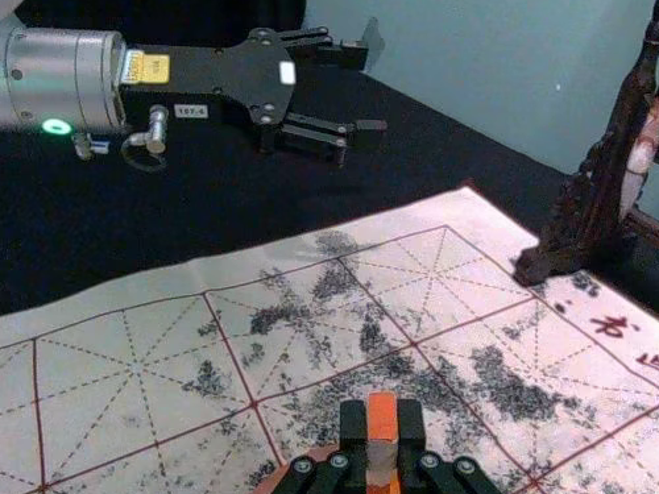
What is the depth value of the surface at column 194, row 79? A rough figure will do. Write numbers in words.
twenty-nine centimetres

Determine the additional camera distance of the surface at column 56, row 247 over the surface at column 12, row 394. A rough figure will do. Write numbers in words.
eleven centimetres

distance camera the surface at column 584, row 225
A rough figure will do. Write numbers in words.
thirty-four centimetres

Checking: how far is the surface at column 56, row 247 from the surface at column 584, row 225? A rough figure will do. Write numbers in words.
thirty-seven centimetres

How far from the camera would you say the surface at column 631, row 319 is? A rough figure will do. Write numbers in words.
thirty-two centimetres

How far is the surface at column 631, row 319 to the surface at column 550, row 165? A rough figure will do. Write numbers in words.
twenty-three centimetres

What distance is the surface at column 386, row 173 from the camera at? A rough figure will do. Write numbers in words.
forty-nine centimetres

What's the range from the camera to the surface at column 550, row 165? A rough figure will do. Write numbers in words.
fifty centimetres

